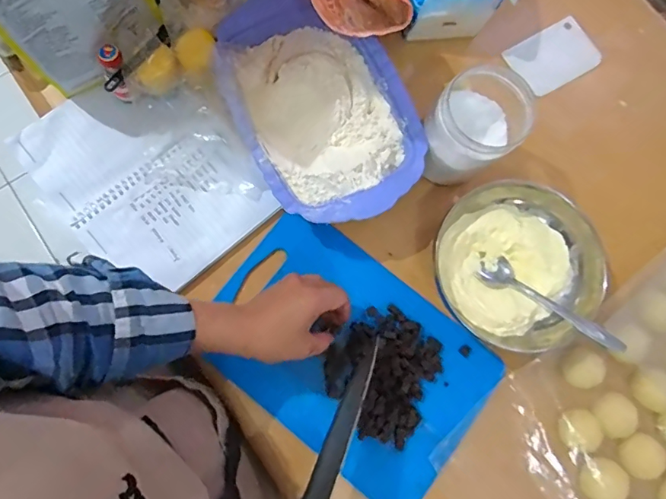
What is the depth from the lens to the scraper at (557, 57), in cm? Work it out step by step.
Edge pixels: (520, 77), (589, 38)
True size parallel to the image plane ≈ 10.2 cm
Apparent size = sqrt((589 - 520)^2 + (77 - 38)^2) = 79 px
Focal length ≈ 470 px
Depth = focal length * true size / apparent size = 470 * 10.2 / 79 = 60.7 cm
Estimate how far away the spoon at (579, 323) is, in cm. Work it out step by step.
Edge pixels: (480, 264), (624, 344)
True size parallel to the image plane ≈ 17.2 cm
Apparent size = sqrt((624 - 480)^2 + (344 - 264)^2) = 165 px
Depth = focal length * true size / apparent size = 470 * 17.2 / 165 = 49.0 cm
